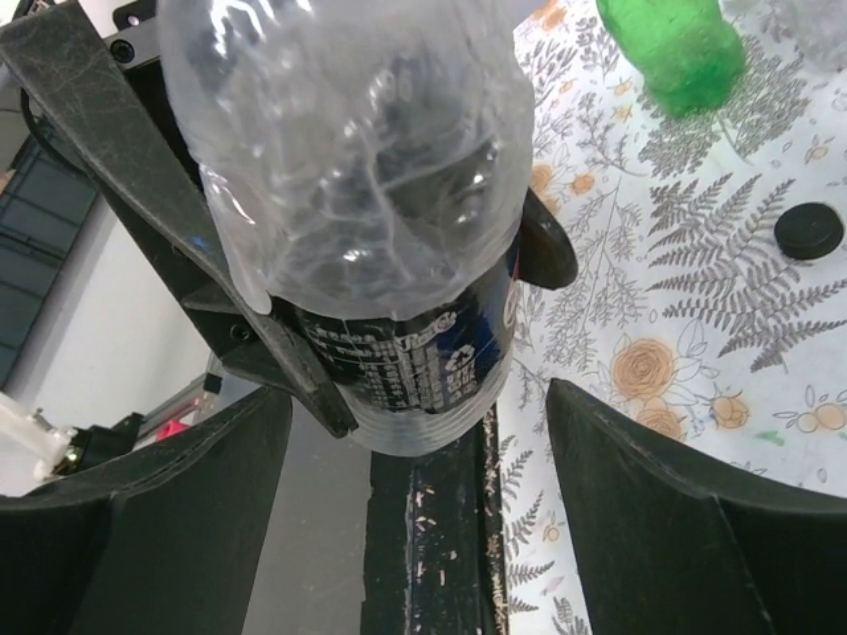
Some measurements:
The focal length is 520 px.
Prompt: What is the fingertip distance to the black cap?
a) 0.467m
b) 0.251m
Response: b) 0.251m

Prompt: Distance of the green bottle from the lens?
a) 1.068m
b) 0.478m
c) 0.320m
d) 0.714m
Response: c) 0.320m

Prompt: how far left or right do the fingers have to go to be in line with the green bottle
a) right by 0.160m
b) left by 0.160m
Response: a) right by 0.160m

